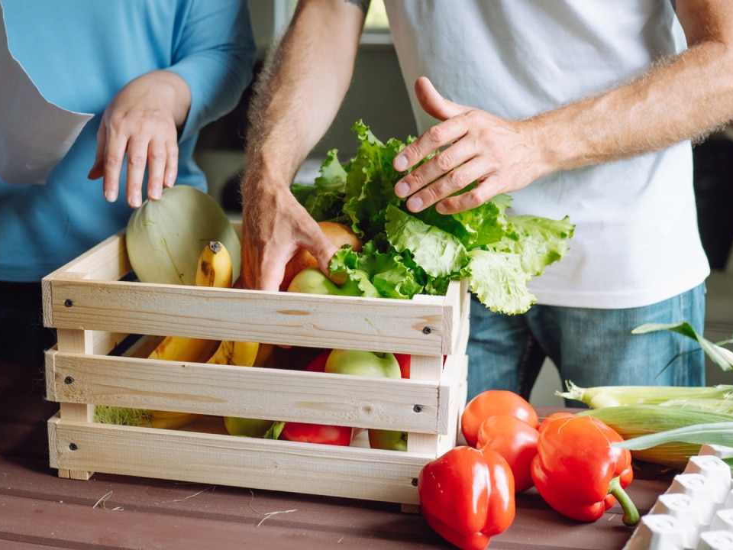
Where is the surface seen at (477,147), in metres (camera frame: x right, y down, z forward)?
(0.14, -0.16, 0.92)

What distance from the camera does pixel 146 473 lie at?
963 millimetres

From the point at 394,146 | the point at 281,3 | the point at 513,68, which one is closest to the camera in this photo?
the point at 394,146

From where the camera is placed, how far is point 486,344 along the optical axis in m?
1.41

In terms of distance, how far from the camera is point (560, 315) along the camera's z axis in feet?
4.35

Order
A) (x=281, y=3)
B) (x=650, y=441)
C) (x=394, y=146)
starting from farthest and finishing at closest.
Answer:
(x=281, y=3) → (x=394, y=146) → (x=650, y=441)

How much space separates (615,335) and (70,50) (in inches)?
42.6

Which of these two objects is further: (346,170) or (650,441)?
(346,170)

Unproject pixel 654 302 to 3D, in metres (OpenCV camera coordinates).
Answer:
(0.49, 0.05, 1.27)

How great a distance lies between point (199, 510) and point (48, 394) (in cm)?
25

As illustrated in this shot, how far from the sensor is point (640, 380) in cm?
130

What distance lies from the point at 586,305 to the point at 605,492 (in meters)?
0.50

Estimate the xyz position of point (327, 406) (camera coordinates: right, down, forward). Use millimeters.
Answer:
(-45, 151, 880)

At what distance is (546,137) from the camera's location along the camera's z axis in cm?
102

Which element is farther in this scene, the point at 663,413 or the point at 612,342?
the point at 612,342

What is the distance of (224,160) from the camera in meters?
3.42

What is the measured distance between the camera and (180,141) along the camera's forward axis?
4.47 feet

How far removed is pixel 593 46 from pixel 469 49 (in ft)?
0.66

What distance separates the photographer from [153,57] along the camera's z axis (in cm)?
145

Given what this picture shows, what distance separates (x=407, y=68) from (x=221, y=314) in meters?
0.69

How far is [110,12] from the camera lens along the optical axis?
1.36 m

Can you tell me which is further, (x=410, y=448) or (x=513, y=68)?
(x=513, y=68)

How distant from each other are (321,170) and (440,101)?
0.26m
